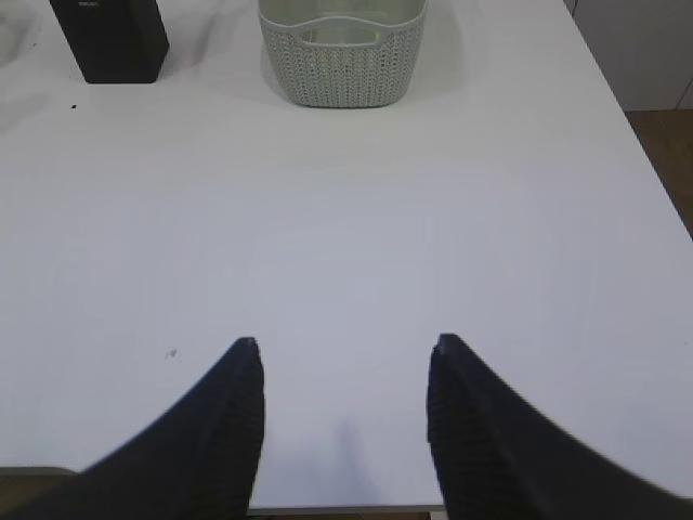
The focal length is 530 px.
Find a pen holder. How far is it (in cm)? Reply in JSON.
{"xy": [108, 42], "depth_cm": 52.2}
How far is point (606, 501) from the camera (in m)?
0.061
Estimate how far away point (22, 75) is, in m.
0.570
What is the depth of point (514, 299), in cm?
38.3
